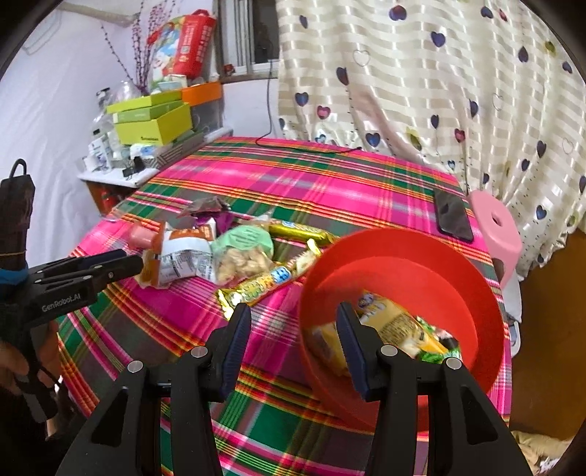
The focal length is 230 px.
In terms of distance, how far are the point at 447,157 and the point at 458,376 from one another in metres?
0.743

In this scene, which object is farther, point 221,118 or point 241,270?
point 221,118

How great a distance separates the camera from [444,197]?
39.1cm

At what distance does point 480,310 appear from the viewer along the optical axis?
0.186m

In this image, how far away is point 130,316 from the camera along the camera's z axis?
0.221 m

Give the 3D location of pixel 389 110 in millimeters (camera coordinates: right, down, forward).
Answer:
(264, -377, 488)

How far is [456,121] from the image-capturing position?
0.470 metres

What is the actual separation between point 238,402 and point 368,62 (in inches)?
27.98

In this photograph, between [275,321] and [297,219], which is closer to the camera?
[275,321]

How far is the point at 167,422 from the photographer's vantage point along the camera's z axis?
14.0cm

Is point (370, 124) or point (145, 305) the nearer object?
point (145, 305)

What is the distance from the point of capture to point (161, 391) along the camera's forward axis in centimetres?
6.0

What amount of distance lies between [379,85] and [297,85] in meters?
0.235

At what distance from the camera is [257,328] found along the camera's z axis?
22.0 cm

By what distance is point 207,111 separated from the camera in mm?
721

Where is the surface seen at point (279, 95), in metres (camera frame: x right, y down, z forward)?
(-0.042, -0.518, 0.630)

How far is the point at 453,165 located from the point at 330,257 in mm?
649

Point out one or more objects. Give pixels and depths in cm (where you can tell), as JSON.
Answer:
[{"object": "yellow packet", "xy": [388, 318], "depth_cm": 15.6}, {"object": "red bowl", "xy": [403, 256], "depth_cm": 26.4}, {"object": "pink stool", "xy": [494, 227]}, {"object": "dark phone", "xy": [452, 214], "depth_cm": 34.7}]
